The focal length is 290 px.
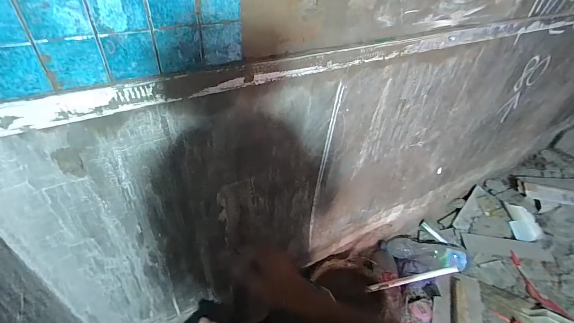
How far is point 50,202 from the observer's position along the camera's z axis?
1.203ft

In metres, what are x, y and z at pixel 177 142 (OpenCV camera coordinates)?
(-0.152, -0.026, 0.409)

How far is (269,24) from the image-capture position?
372 mm

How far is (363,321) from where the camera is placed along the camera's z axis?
1.681 feet

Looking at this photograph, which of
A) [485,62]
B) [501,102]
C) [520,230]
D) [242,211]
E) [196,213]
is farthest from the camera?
[520,230]

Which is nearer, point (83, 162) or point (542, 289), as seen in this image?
point (83, 162)

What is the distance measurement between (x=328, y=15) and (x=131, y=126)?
0.988 ft

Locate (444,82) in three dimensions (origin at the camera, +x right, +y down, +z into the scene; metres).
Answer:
(0.359, -0.179, 0.671)

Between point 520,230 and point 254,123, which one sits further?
point 520,230

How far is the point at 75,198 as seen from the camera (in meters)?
0.379

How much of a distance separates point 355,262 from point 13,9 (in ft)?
3.328

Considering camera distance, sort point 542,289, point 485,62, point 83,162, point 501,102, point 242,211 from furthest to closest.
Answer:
point 542,289 > point 501,102 > point 485,62 > point 242,211 > point 83,162

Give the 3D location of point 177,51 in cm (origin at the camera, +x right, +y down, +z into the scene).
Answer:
(-12.3, -12.3, 32.9)

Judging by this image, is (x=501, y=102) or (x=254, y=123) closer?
(x=254, y=123)

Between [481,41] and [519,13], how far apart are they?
12.0cm

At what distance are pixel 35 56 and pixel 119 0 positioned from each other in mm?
91

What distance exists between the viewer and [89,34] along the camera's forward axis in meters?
0.280

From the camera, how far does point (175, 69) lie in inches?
13.34

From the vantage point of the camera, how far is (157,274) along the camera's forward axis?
558 mm

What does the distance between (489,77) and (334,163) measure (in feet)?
1.652

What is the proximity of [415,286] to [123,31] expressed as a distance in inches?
47.33

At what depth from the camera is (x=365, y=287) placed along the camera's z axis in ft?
3.219

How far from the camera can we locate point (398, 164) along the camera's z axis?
80.4 centimetres
